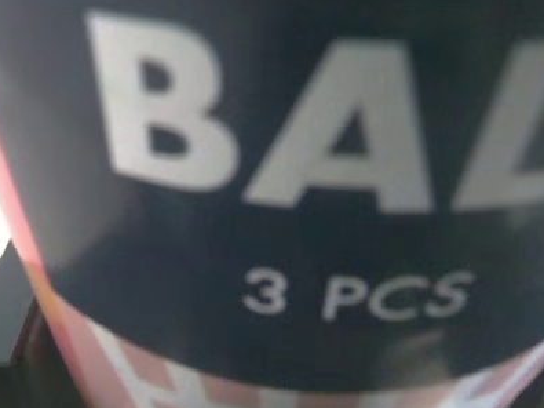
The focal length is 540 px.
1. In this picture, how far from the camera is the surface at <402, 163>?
40 mm
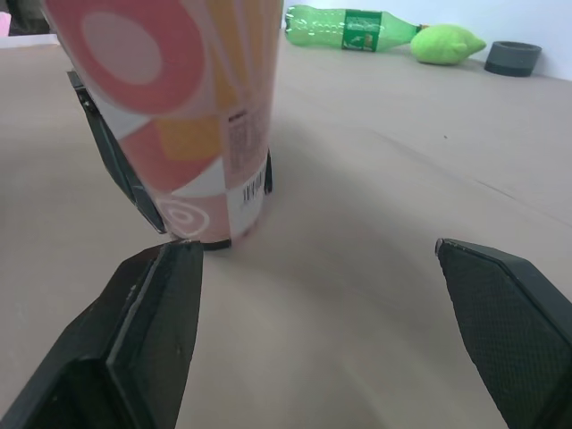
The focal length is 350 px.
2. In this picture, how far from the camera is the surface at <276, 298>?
154 mm
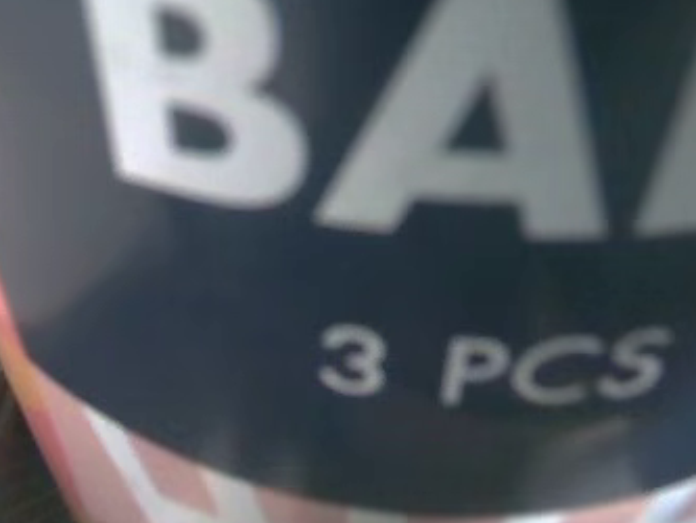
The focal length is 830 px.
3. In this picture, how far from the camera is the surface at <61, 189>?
64 mm
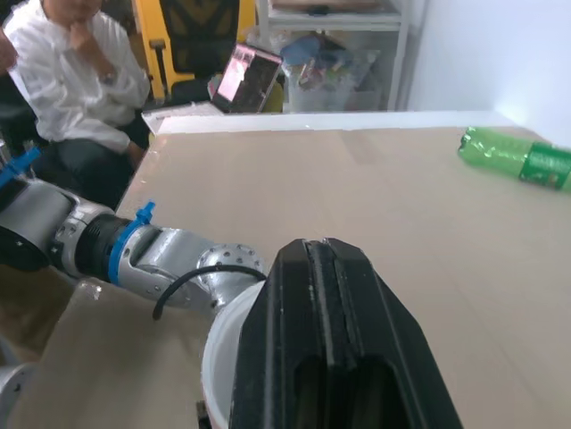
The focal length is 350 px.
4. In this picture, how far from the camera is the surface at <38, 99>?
974 mm
